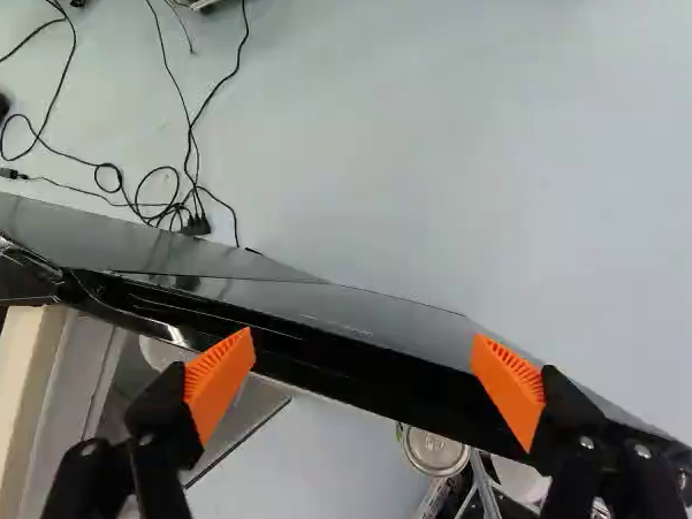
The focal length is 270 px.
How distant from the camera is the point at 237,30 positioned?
1.28 m

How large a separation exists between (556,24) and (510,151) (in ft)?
1.52

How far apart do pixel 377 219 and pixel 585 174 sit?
26.98 inches

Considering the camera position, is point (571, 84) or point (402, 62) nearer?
point (571, 84)

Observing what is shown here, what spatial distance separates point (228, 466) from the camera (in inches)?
40.37

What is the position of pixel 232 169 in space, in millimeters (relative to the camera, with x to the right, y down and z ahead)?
(-475, -374, 1221)

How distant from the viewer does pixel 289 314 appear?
238mm

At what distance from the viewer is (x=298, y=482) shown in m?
0.94

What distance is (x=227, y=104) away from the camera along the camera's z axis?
4.136ft

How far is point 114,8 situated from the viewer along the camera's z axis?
1545mm

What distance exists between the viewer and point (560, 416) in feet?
0.33

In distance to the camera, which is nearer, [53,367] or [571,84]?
[53,367]

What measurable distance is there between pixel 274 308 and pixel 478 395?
0.575 feet

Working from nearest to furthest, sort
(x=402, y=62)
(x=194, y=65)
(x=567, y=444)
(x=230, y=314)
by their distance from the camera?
(x=567, y=444) < (x=230, y=314) < (x=402, y=62) < (x=194, y=65)

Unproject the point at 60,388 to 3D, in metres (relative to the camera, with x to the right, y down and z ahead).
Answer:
(-0.283, 0.128, 0.275)

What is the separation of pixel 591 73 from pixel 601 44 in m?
0.11

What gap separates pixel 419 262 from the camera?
0.95 m

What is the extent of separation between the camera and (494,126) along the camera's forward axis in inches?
36.67

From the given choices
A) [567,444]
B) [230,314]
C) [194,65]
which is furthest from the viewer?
[194,65]

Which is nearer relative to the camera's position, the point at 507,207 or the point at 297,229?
the point at 507,207

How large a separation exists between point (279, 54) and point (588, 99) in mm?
1163

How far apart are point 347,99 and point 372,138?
0.637 feet

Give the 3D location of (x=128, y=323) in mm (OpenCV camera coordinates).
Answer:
(-173, 52, 228)
